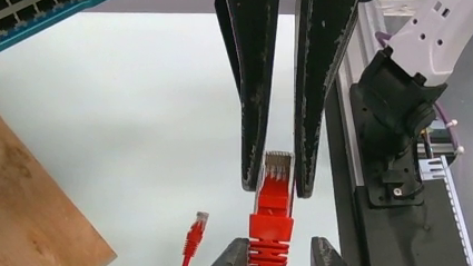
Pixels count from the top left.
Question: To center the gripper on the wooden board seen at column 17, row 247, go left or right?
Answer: Left.

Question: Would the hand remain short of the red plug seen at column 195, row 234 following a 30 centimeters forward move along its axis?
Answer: No.

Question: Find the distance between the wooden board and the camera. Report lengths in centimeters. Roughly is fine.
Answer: 48 centimeters.

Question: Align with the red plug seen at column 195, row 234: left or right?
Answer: Left.

